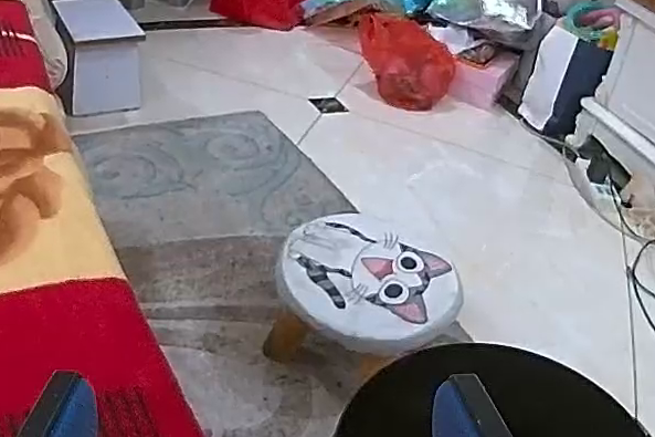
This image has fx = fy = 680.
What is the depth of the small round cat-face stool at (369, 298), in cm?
93.9
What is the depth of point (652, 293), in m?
1.279
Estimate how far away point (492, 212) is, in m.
1.460
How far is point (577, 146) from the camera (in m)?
1.706
